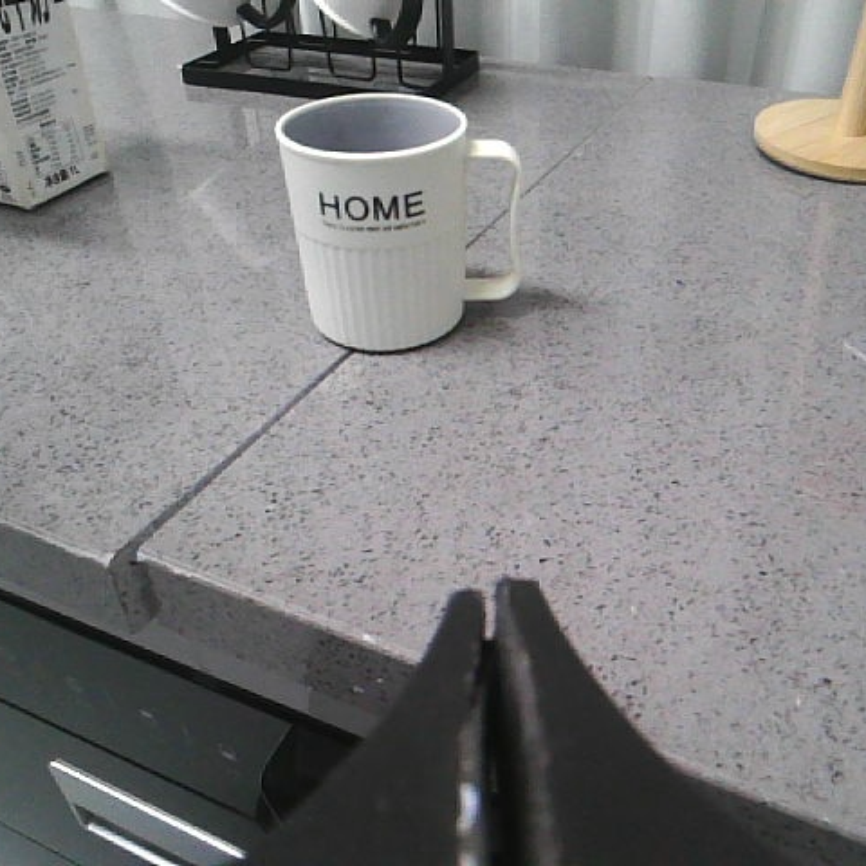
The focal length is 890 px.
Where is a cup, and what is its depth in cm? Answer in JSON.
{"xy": [374, 161], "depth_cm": 35.5}
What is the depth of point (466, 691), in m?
0.086
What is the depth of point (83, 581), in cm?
32.4
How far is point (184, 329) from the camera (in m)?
0.436
